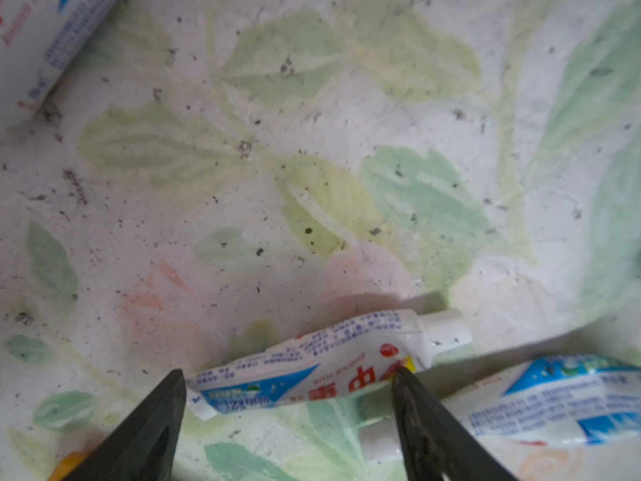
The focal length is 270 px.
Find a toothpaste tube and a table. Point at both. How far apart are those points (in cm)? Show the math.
Toothpaste tube: at (311, 365), depth: about 9.3 cm
Table: at (291, 166), depth: about 8.9 cm
Gap across the image: about 6.4 cm
Depth gap = 9.3 - 8.9 = 0.4 cm
Distance = sqrt(gap across the image^2 + depth gap^2) = sqrt(6.4^2 + 0.4^2) = 6.4 cm
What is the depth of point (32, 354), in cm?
11.5
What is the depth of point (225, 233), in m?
0.10
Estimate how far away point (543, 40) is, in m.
0.08
